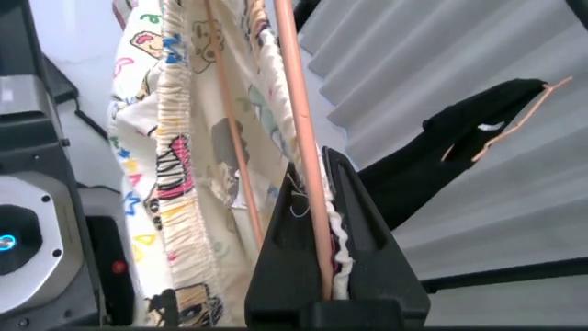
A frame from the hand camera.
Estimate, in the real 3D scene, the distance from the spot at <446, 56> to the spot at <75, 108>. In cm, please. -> About 145.2 cm
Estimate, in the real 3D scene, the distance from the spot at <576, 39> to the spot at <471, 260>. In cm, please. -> About 82.0 cm
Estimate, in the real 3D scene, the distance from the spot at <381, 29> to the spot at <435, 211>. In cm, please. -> About 88.3 cm
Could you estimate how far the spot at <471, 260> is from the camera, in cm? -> About 117.0 cm
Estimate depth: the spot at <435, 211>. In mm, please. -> About 1282 mm
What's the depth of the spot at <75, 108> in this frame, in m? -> About 1.064 m
